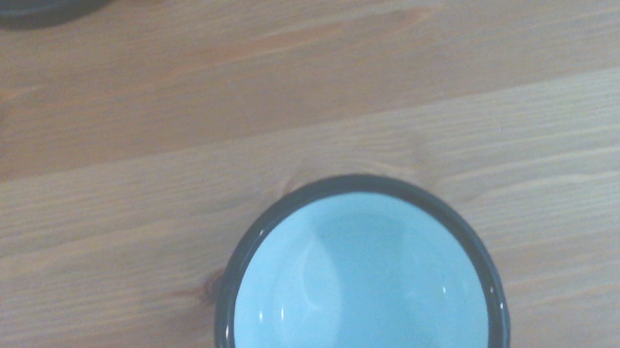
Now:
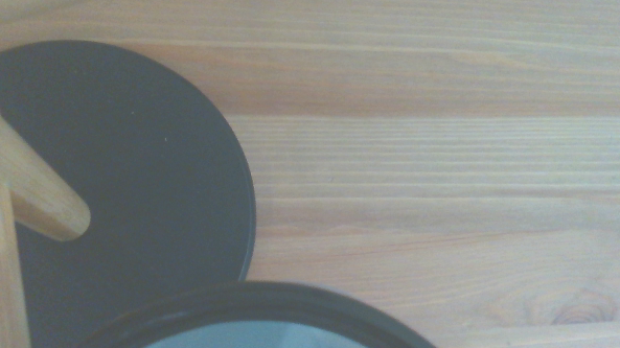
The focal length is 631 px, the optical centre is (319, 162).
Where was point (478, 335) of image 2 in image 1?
out of view
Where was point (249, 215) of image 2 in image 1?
out of view
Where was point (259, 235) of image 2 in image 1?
out of view
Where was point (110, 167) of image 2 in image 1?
out of view
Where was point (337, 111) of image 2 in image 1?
out of view
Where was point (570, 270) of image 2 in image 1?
out of view
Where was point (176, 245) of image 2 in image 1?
out of view
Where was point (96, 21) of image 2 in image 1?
out of view
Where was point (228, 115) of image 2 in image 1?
out of view
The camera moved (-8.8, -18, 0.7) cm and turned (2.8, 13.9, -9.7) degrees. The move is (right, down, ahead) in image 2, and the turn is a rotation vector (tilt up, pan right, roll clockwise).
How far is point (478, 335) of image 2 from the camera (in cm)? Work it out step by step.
Match in image 1: out of view, so can't triangulate
Depth ≈ 30.3 cm
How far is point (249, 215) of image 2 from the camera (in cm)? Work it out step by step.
Match in image 1: out of view, so can't triangulate
Depth ≈ 28.8 cm
